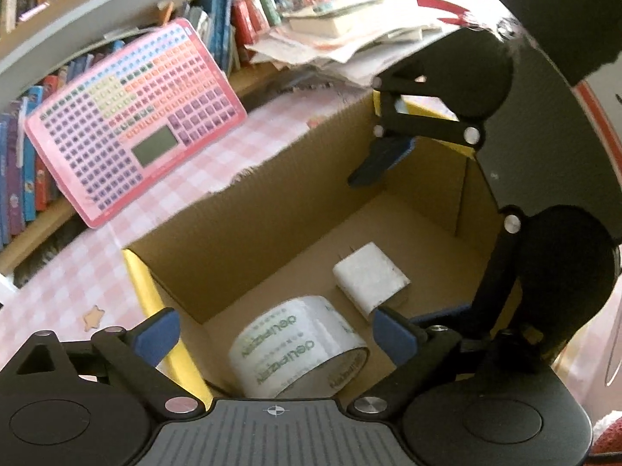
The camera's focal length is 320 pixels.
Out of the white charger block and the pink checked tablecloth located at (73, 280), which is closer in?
The white charger block
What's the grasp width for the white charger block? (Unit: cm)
About 4.6 cm
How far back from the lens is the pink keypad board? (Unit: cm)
About 44.2 cm
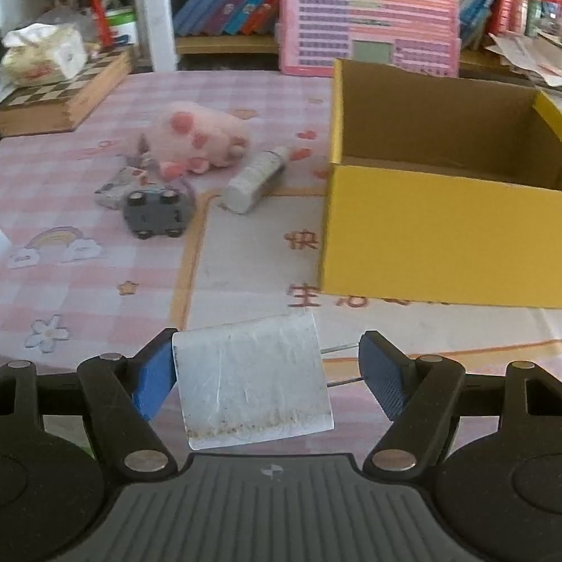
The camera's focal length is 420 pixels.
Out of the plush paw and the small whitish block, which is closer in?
The small whitish block
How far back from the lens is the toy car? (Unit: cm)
About 36.3 cm
